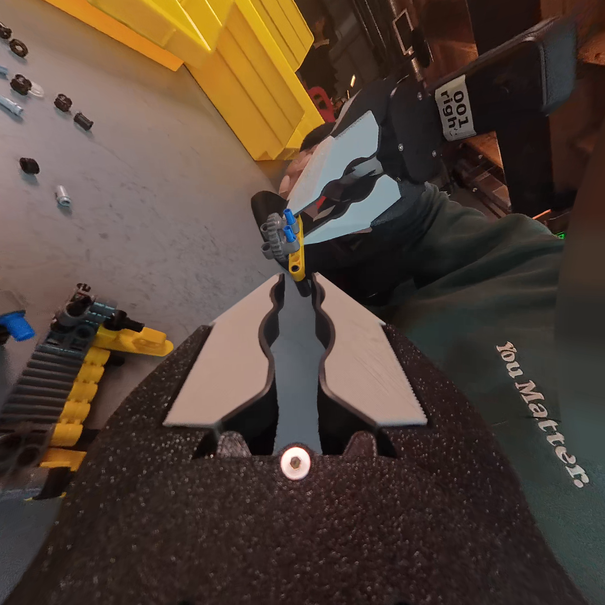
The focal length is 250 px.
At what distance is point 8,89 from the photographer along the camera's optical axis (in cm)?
14.5

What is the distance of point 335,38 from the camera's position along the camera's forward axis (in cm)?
436.3

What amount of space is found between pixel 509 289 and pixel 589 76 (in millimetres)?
4688

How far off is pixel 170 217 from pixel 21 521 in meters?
0.180

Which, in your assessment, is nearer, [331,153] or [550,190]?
[331,153]

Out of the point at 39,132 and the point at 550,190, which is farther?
the point at 550,190

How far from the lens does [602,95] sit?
2866mm

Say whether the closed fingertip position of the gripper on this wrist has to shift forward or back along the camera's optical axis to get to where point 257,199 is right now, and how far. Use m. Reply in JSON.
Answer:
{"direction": "forward", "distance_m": 0.164}

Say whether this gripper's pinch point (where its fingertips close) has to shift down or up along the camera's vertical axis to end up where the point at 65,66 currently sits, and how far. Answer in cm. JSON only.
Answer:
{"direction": "up", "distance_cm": 15.8}

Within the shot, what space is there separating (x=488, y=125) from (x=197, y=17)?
34.5 centimetres

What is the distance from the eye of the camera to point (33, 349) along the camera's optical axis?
0.104 metres

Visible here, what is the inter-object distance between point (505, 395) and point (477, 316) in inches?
3.45

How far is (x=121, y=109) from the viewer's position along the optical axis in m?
0.212

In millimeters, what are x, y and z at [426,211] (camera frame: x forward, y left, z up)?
(393, -192, 141)

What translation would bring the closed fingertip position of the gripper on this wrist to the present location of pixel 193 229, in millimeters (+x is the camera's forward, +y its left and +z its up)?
(60, 92, 47)

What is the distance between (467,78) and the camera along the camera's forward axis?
17.0 cm

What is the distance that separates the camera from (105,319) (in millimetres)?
116

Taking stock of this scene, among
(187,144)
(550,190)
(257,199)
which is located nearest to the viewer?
(187,144)

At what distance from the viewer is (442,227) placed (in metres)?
0.401

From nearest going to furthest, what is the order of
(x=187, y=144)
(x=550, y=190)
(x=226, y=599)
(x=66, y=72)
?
(x=226, y=599), (x=66, y=72), (x=187, y=144), (x=550, y=190)

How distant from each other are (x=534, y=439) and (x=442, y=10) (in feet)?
20.525

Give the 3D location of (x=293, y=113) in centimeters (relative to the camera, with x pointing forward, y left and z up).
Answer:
(34.4, 1.2, 25.6)

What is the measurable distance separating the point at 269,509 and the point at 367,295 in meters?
0.384

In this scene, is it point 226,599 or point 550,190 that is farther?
point 550,190

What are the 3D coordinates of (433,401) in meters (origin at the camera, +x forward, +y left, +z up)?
(0.069, -0.035, -0.027)

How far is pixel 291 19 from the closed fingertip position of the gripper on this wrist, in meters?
0.690

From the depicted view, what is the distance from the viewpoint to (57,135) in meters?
0.156
